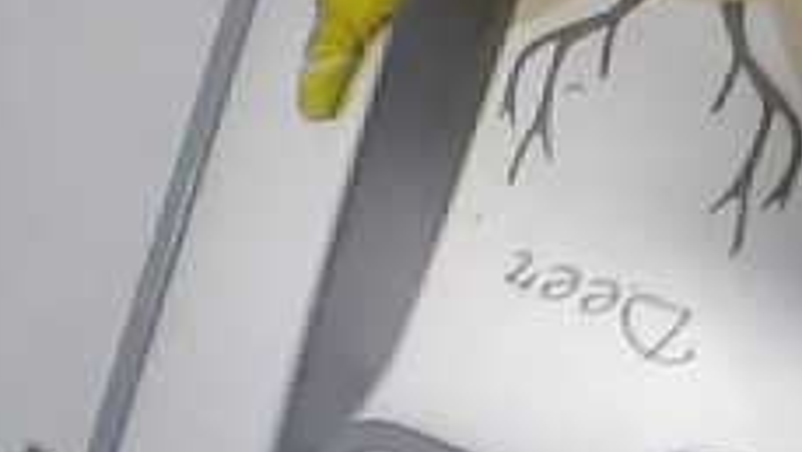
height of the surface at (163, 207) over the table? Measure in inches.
0.0
